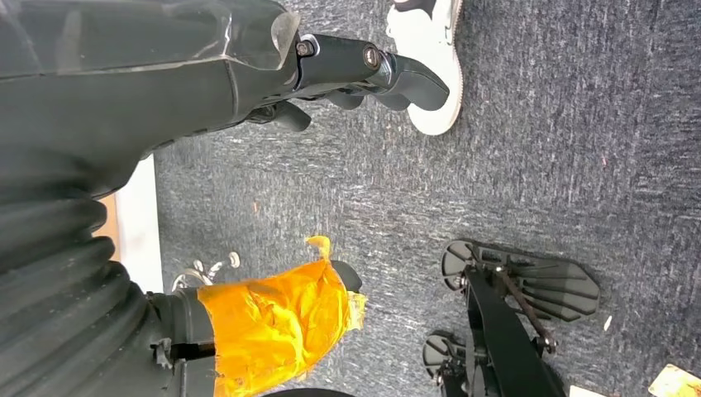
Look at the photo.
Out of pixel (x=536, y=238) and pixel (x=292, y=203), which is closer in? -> pixel (x=536, y=238)
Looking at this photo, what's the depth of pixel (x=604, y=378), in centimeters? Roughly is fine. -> 41cm
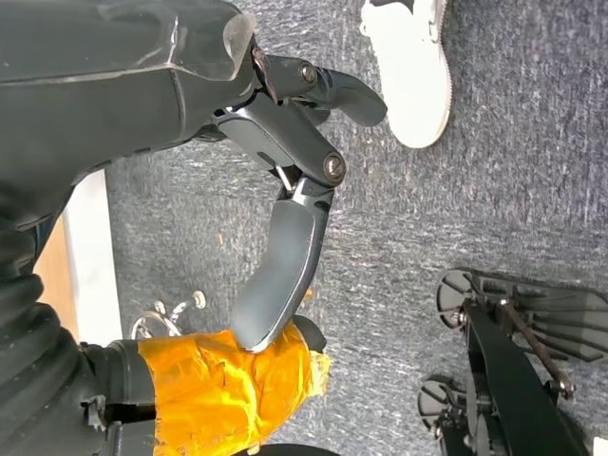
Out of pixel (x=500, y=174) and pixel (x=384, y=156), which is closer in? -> pixel (x=500, y=174)
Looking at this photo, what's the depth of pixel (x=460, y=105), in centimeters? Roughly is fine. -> 44cm
